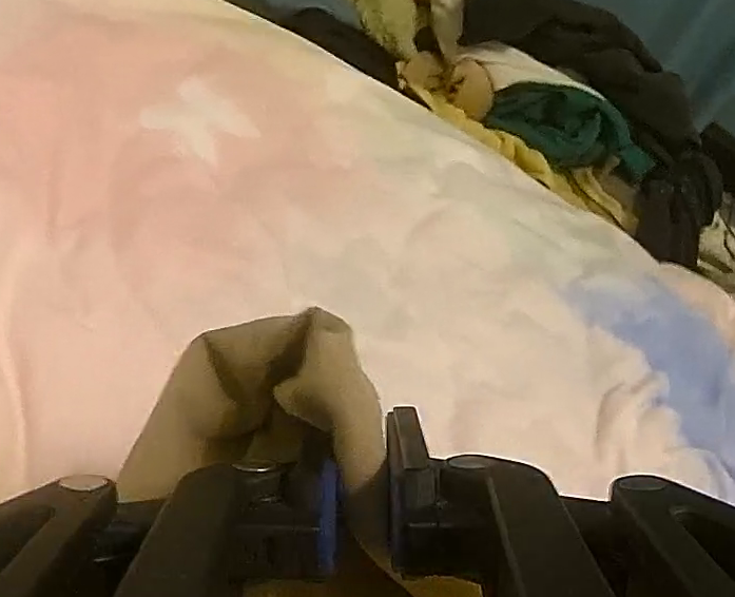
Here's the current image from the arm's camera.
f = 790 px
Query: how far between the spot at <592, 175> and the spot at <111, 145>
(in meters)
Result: ~1.046 meters
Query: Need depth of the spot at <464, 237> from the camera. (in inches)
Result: ~19.7 inches
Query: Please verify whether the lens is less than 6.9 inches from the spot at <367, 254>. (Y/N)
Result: N
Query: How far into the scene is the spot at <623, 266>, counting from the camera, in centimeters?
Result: ~57.5 centimeters
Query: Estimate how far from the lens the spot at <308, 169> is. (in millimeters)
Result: ~456 millimeters
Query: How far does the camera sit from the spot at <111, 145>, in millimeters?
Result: ~359 millimeters
